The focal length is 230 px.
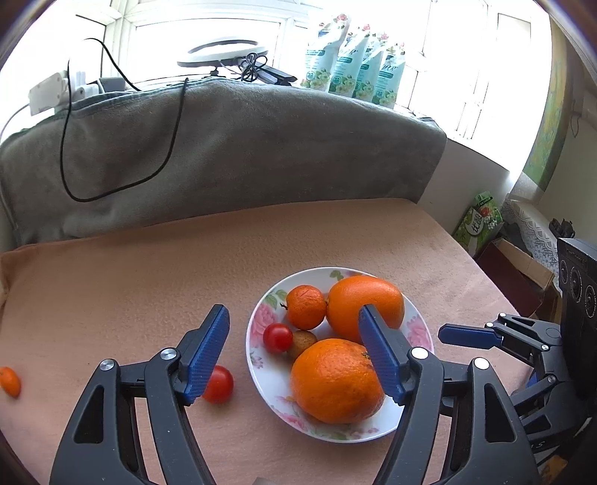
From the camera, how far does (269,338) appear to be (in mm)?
174

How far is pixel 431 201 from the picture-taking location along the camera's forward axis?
52.2 cm

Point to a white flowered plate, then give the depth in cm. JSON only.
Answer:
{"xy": [258, 377], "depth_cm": 15.2}

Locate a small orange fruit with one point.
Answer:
(9,380)

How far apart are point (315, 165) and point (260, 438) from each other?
33.3 cm

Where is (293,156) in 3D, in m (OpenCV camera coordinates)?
(-0.002, -0.123, 0.292)

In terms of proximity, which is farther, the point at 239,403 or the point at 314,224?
the point at 314,224

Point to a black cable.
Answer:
(61, 159)

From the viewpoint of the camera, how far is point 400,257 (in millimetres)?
328

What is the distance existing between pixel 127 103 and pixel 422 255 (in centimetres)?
47.0

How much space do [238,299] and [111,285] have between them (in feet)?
0.529

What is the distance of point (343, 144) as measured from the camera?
1.028 ft

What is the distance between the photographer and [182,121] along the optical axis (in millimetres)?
210

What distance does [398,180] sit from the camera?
415mm

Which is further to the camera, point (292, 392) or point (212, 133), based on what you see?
point (212, 133)

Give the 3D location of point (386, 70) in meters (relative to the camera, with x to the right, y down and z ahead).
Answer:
(0.228, -0.440, 0.410)

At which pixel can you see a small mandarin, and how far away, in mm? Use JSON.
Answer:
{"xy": [306, 305], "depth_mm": 190}

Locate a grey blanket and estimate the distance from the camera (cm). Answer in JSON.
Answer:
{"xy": [223, 157], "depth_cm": 24.9}

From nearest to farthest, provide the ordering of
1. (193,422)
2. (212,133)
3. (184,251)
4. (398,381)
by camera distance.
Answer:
(398,381)
(193,422)
(212,133)
(184,251)

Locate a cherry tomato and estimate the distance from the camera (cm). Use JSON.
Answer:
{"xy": [277, 337], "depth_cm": 17.4}

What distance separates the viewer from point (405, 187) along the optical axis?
0.438m

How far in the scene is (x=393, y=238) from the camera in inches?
14.10

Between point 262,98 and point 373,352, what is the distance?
0.899ft
